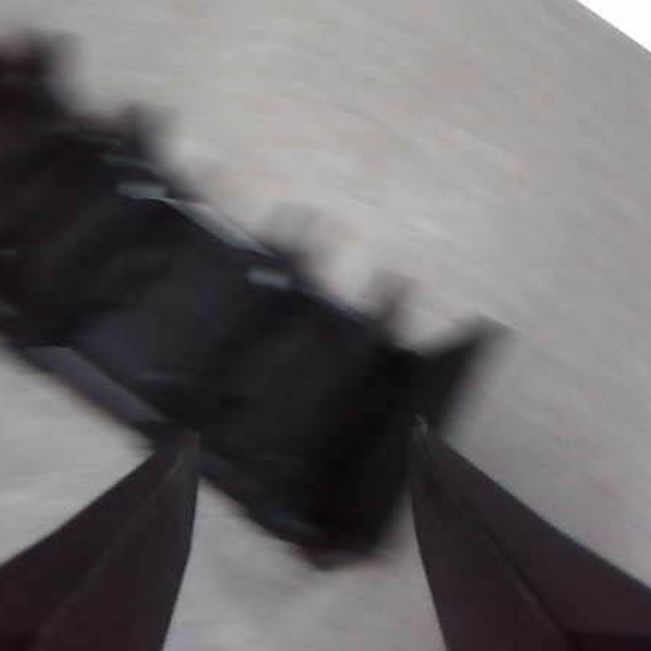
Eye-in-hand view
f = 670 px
Which way should the end effector shift to line up with the rack at <188, 324>, left or right?
=> Left.
If the hand keeps moving straight where it points, how far until the fingertips are level with the rack at <188, 324>, in inches?
=> 8 in.
